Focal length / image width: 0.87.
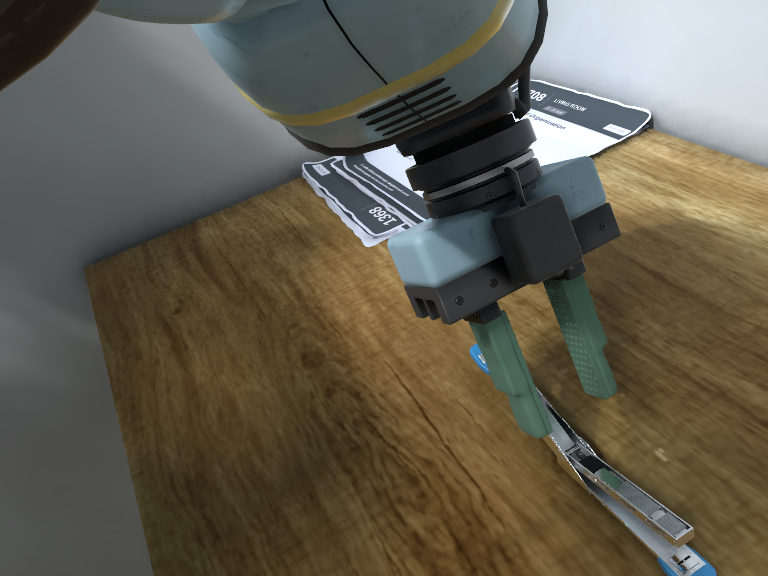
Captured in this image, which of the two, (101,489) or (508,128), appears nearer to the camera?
(508,128)

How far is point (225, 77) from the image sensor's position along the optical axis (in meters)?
0.754

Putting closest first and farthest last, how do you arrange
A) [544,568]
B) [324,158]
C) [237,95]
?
[544,568], [237,95], [324,158]

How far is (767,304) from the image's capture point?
1.573ft

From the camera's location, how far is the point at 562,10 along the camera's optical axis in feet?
2.570

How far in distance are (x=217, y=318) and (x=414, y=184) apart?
32.9 centimetres

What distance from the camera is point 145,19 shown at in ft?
0.424

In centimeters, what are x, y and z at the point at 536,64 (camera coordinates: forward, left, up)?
(87.2, -19.8, 29.0)

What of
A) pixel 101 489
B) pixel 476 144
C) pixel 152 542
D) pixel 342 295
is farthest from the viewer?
pixel 101 489

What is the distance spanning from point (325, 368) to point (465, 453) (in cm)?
14.5

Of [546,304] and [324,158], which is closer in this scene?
[546,304]

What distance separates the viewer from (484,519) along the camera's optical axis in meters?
0.390

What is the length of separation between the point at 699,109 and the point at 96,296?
25.29 inches

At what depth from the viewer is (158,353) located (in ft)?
1.952

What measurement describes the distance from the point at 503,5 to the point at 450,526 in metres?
0.293

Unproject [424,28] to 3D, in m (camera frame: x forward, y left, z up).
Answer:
(0.187, -0.011, 0.072)

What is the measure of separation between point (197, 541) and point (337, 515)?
3.57 inches

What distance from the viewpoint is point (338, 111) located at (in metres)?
0.218

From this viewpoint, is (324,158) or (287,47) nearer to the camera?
(287,47)

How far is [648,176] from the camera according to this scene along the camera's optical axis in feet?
2.145

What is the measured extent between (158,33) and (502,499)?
0.584 metres

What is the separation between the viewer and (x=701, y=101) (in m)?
0.661

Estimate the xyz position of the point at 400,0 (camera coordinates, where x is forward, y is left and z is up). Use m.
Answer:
(0.175, -0.004, 0.075)
